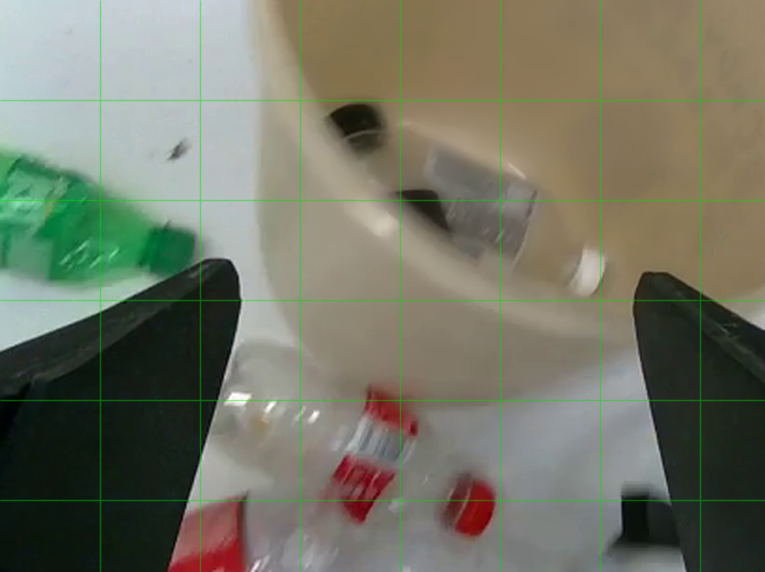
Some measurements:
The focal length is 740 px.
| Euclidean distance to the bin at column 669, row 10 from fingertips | 27.7 centimeters |
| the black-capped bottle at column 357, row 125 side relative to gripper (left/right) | left |
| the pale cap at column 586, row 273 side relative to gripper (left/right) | right |
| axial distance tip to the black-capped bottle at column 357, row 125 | 21.0 centimeters |
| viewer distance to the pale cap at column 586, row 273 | 43.9 centimeters |
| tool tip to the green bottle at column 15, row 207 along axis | 13.8 centimeters |
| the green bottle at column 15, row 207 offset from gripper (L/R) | 21.1 centimeters left |
